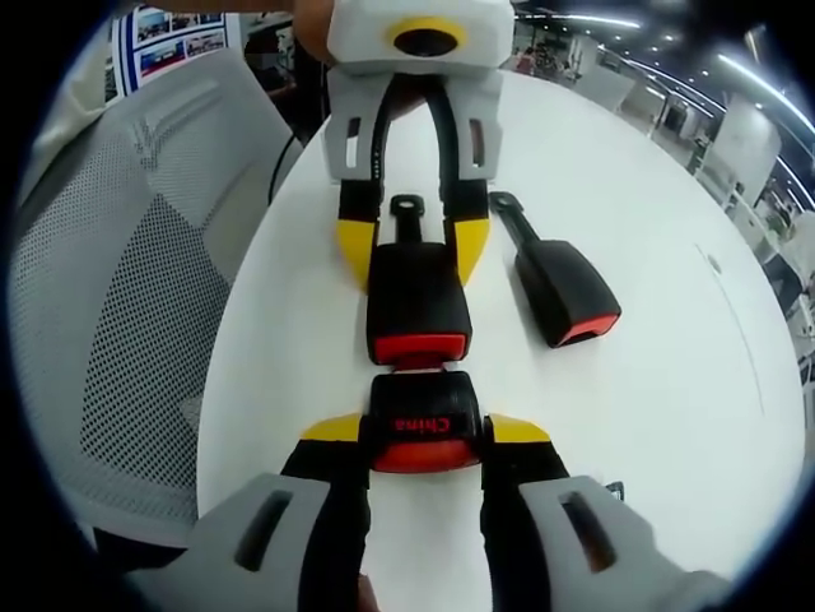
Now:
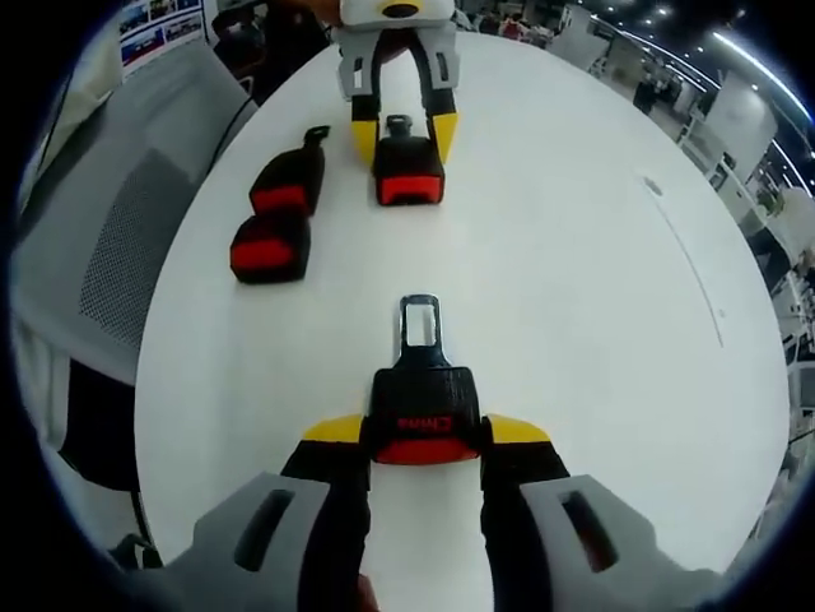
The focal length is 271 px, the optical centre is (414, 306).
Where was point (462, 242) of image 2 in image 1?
[615, 384]
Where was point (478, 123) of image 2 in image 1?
[580, 204]
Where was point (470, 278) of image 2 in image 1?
[624, 425]
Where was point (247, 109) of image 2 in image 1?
[292, 148]
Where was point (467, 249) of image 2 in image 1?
[619, 391]
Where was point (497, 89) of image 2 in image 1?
[572, 152]
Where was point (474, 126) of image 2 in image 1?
[579, 210]
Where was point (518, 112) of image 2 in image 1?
[604, 186]
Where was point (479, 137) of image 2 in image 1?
[589, 227]
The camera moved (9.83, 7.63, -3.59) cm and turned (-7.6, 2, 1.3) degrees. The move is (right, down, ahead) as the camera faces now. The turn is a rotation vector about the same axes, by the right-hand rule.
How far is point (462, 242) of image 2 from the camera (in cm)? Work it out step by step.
Match in image 1: (615, 384)
Lens distortion: too large to triangulate
Estimated depth ≈ 18.9 cm
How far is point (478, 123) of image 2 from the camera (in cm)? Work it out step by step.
Match in image 1: (580, 204)
Lens distortion: too large to triangulate
Estimated depth ≈ 27.5 cm
